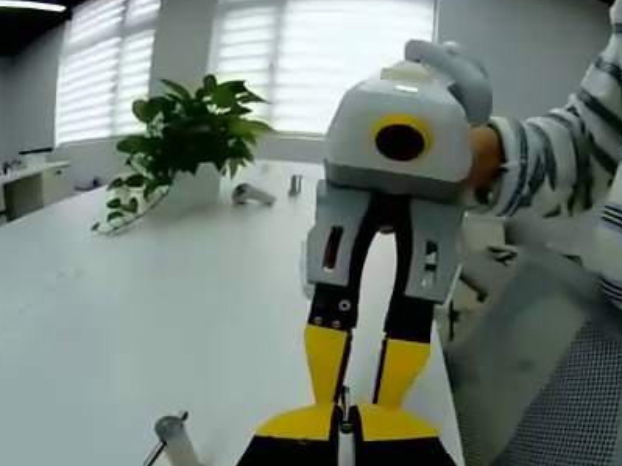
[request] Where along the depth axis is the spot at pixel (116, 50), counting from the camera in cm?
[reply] 262
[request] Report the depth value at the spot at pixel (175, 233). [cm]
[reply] 68
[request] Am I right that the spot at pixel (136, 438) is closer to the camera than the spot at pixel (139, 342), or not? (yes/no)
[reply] yes
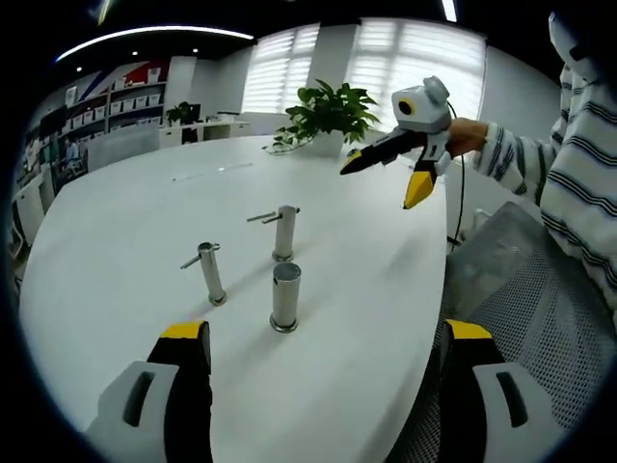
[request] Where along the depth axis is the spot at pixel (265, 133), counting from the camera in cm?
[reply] 328
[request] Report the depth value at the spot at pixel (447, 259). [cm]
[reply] 33
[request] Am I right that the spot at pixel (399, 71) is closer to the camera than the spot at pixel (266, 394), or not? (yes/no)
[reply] no
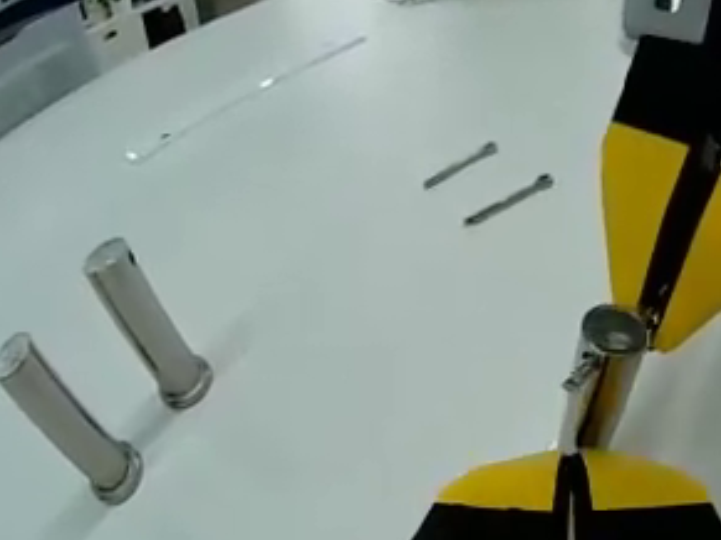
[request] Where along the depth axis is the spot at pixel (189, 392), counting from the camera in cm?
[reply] 20
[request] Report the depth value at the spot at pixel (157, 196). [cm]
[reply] 36
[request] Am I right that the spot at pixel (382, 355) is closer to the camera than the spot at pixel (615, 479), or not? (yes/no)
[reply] no
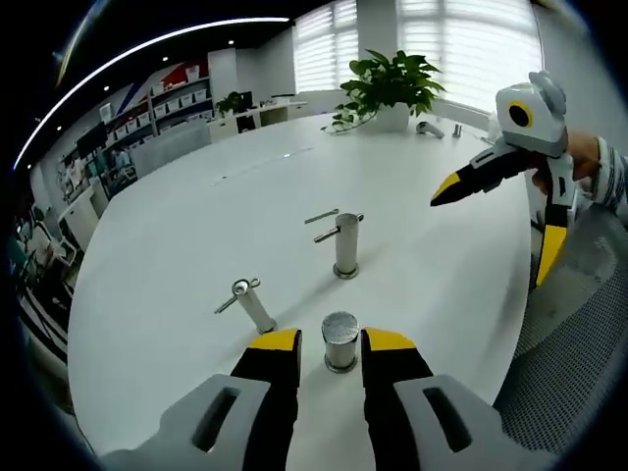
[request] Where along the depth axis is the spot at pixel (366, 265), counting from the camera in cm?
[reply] 22
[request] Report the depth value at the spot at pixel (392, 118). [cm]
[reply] 68
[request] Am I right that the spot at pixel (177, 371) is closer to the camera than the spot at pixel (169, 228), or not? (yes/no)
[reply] yes
